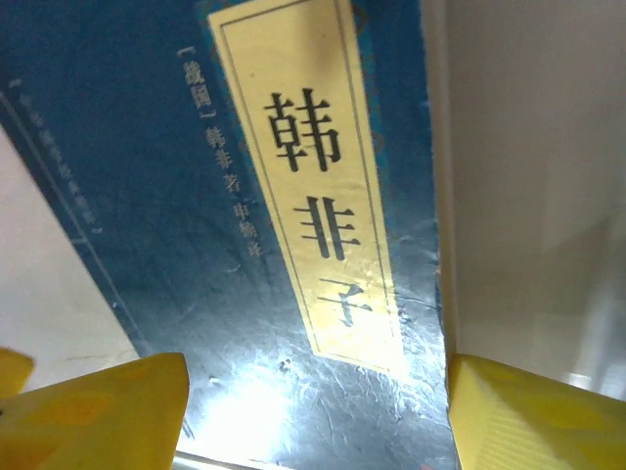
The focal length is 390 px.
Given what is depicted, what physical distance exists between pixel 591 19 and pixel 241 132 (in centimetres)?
6.7

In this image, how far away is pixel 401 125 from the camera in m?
0.07

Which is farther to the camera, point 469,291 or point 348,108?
point 469,291

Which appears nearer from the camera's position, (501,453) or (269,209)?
(501,453)

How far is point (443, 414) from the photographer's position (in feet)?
0.34

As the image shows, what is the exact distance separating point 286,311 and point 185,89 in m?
0.06

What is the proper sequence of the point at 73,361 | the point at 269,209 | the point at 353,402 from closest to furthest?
the point at 269,209 → the point at 353,402 → the point at 73,361

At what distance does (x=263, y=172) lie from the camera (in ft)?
0.29

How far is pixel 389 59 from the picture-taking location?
0.06m

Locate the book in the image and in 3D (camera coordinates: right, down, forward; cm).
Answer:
(147, 195), at (-4.6, -1.1, 10.9)

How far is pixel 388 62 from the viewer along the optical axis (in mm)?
65

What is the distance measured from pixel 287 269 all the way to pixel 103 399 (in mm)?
49

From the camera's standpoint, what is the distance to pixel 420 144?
2.75 inches

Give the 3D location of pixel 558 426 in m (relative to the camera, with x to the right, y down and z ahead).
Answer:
(0.041, 0.031, 0.062)

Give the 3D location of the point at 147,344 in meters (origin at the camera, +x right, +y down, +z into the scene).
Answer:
(-0.067, 0.044, 0.155)

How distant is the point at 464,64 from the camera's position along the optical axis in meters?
0.07

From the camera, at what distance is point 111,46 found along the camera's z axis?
3.45 inches

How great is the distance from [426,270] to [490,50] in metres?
0.04
